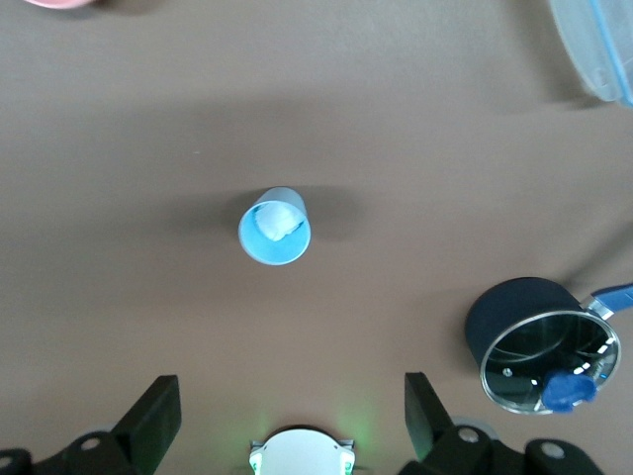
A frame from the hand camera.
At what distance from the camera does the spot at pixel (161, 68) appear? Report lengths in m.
0.421
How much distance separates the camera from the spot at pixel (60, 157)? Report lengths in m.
0.468
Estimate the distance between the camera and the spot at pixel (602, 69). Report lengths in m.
0.345
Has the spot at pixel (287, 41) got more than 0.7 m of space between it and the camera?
no
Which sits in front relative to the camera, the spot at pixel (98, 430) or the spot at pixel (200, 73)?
spot at pixel (200, 73)
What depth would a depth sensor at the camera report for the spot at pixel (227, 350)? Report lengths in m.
0.593
